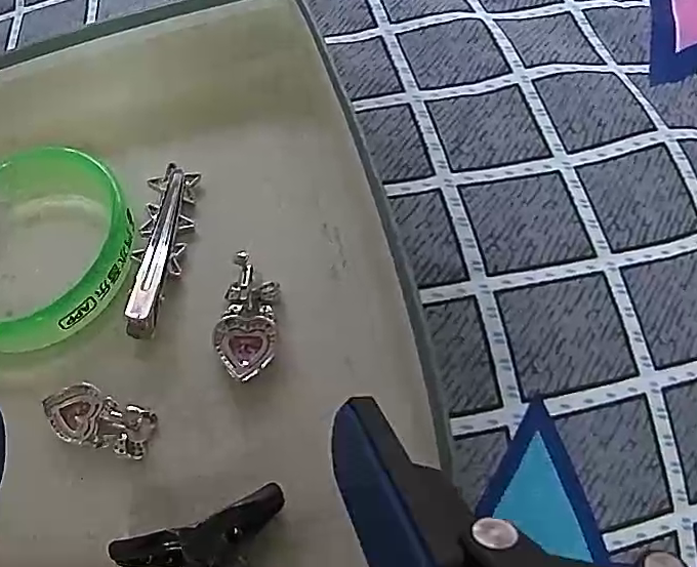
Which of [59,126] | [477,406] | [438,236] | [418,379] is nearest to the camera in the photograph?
[418,379]

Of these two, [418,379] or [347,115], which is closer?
[418,379]

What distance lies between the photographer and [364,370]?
17.2 cm

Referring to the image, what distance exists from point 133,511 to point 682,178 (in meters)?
0.20

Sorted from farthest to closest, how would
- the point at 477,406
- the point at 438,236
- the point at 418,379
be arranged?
the point at 438,236, the point at 477,406, the point at 418,379

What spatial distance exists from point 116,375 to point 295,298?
0.06m

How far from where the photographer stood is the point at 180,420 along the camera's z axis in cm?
16.5

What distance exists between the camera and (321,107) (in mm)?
215

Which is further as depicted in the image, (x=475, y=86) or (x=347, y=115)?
(x=475, y=86)

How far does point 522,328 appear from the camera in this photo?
178 millimetres

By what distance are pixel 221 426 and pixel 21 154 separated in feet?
0.40

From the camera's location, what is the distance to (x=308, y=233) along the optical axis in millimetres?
195

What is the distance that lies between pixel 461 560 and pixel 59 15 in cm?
30.0

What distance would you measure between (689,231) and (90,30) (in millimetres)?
225

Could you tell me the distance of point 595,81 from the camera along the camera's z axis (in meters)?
0.22

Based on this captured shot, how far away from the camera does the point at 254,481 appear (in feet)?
0.52

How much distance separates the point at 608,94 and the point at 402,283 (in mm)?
130

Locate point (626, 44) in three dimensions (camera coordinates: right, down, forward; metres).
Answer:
(0.123, -0.094, 0.233)

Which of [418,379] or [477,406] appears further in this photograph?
[477,406]

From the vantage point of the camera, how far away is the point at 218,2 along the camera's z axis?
0.21 metres

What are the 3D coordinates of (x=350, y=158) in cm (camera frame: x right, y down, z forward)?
(0.1, -3.6, 18.1)

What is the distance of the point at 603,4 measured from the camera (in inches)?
9.67

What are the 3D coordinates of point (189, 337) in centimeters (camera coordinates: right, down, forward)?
(-4.6, 1.6, 17.8)
